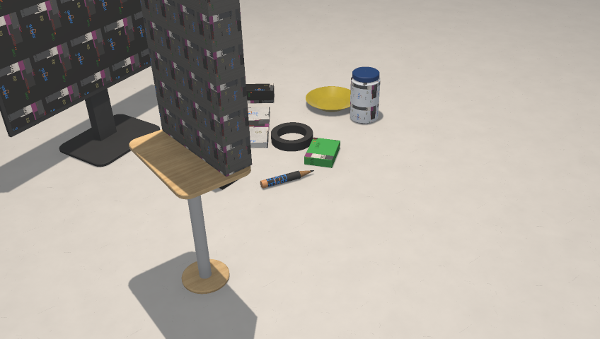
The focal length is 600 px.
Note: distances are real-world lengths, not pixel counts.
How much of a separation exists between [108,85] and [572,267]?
1.13 meters

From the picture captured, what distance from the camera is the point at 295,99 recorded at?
68.22 inches

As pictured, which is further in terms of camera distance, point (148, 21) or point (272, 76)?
point (272, 76)

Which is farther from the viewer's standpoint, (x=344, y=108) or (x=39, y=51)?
(x=344, y=108)

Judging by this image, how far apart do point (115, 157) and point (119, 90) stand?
40.8 cm

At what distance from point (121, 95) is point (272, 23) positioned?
72.7 centimetres

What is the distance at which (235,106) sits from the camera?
87.2cm

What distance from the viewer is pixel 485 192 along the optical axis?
4.389 feet

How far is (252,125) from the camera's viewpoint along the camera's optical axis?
62.23 inches

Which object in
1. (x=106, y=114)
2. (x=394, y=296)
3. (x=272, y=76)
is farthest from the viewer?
(x=272, y=76)

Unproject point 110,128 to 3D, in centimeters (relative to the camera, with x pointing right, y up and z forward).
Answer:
(-49.4, 10.6, 155.6)

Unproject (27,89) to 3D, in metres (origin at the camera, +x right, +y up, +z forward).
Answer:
(-0.595, 0.175, 1.299)

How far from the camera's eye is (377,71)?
1.56m

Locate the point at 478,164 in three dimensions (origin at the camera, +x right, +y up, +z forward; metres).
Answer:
(0.429, 0.011, 1.431)

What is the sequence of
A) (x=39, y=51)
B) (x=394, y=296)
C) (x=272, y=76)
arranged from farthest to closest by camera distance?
(x=272, y=76), (x=39, y=51), (x=394, y=296)

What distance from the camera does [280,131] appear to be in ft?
5.10

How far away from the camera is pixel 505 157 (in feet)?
4.78

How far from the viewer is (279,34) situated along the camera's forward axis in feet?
7.12

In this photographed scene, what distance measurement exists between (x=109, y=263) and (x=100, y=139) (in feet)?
1.56

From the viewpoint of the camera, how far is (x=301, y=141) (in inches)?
58.68

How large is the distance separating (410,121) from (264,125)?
39.5cm

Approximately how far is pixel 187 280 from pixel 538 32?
1636 mm
